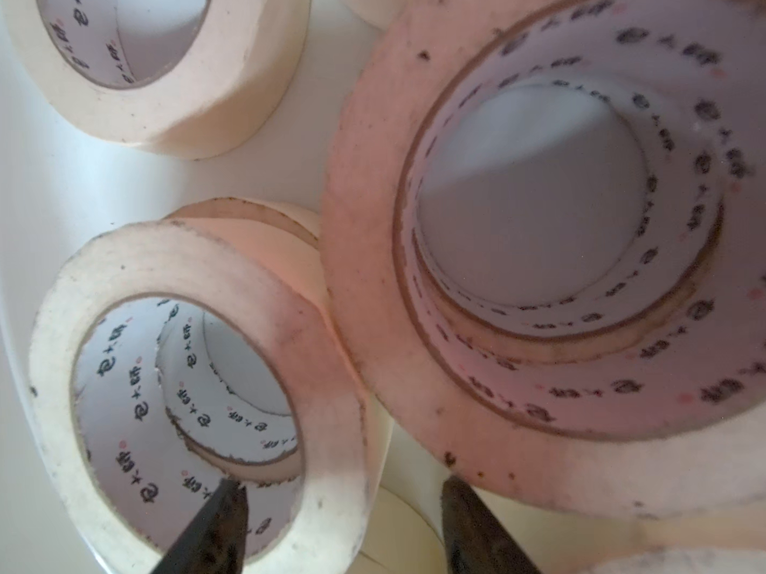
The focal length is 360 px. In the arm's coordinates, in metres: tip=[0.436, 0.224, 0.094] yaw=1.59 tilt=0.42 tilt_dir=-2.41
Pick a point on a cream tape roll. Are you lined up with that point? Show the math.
Cream tape roll: pixel (181, 102)
Where the gripper would land: (345, 500)
Error right in the picture ≈ -0.070 m
Error up in the picture ≈ 0.107 m
Picture right, in the arm's axes = (cos(yaw), sin(yaw)) = (cos(1.59), sin(1.59)) = (-0.019, 1.000)
Picture up, in the arm's axes = (-sin(yaw), cos(yaw)) = (-1.000, -0.019)
Move = error right × picture right + error up × picture up = -0.070 × (-0.019, 1.000) + 0.107 × (-1.000, -0.019) = (-0.106, -0.072) m
Target = tip + move = (0.436, 0.224) + (-0.106, -0.072) = (0.330, 0.152) m
Distance to move = √((-0.106)² + (-0.072)²) = 0.128 m
Lined up (within 0.02 m)? 0.128 ≥ 0.02, so no
